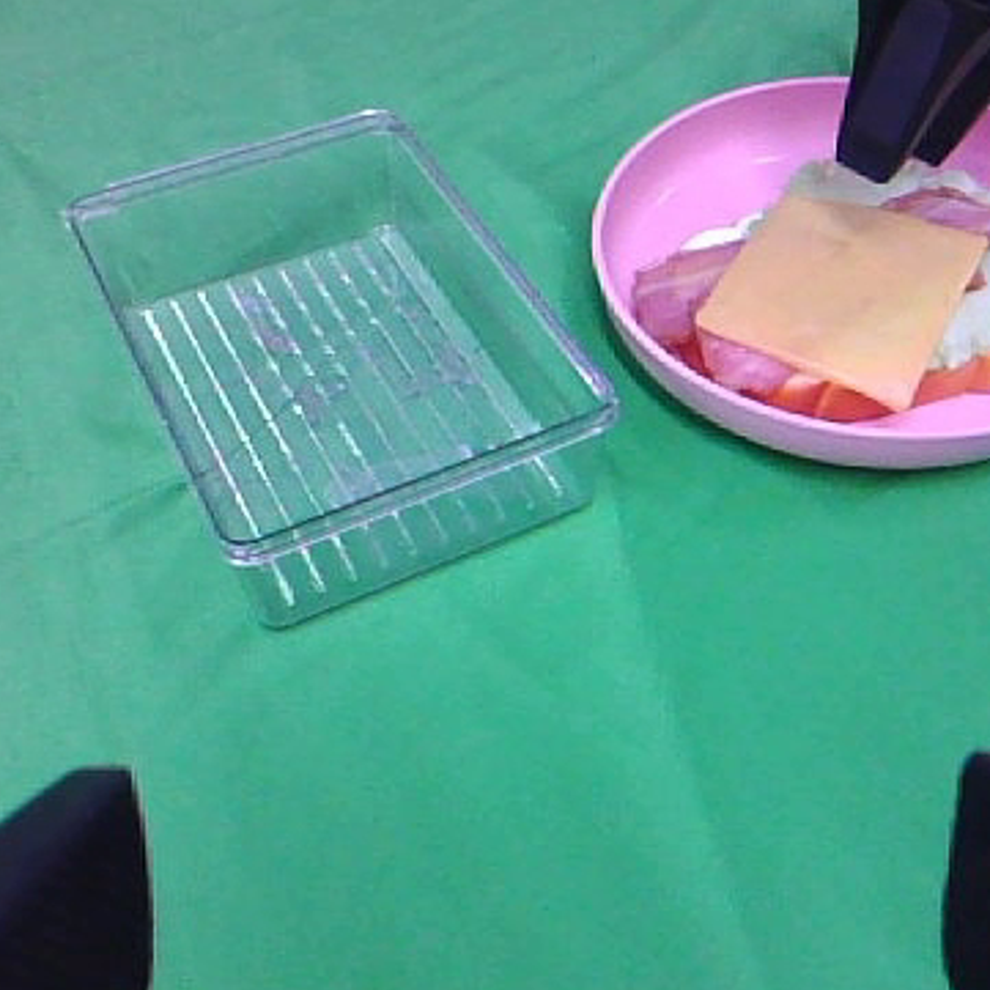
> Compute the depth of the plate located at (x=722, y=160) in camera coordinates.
I'd say 57.4 centimeters.
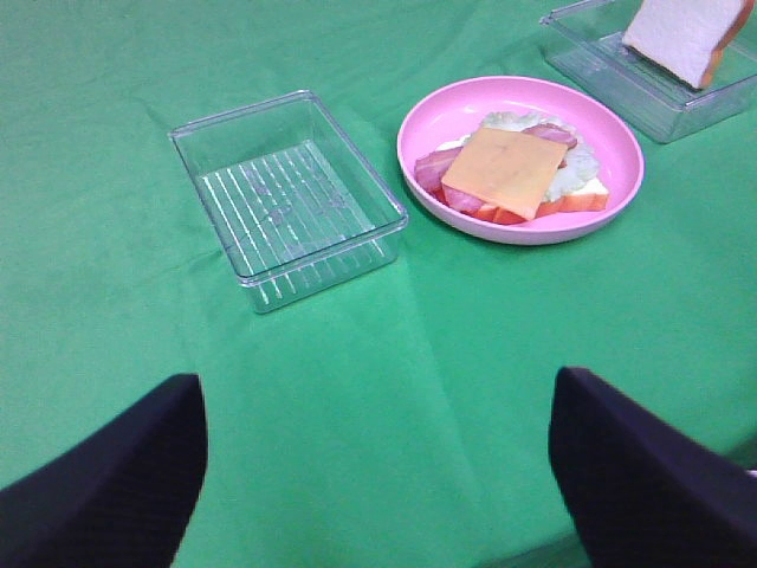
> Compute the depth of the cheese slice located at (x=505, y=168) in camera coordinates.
I'd say 49.3 centimeters.
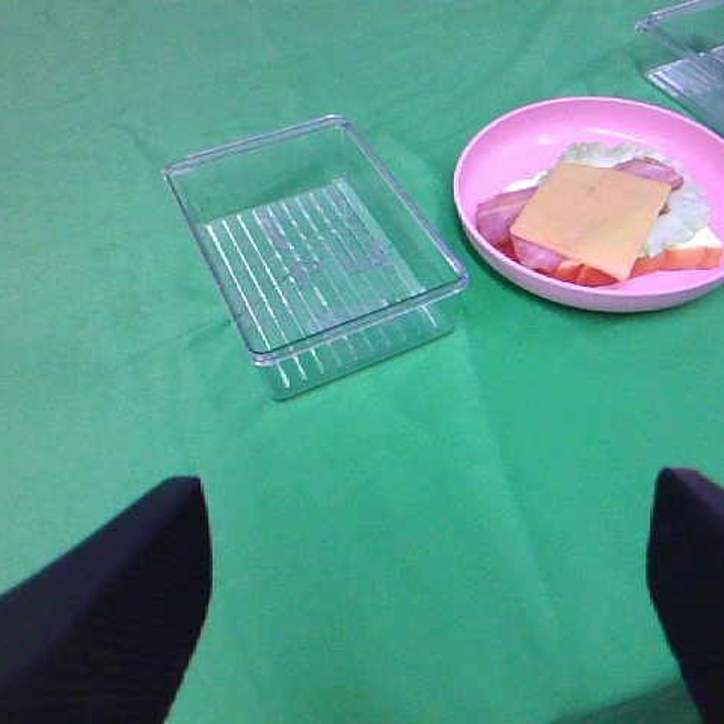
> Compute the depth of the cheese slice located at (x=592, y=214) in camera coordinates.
I'd say 49.3 centimeters.
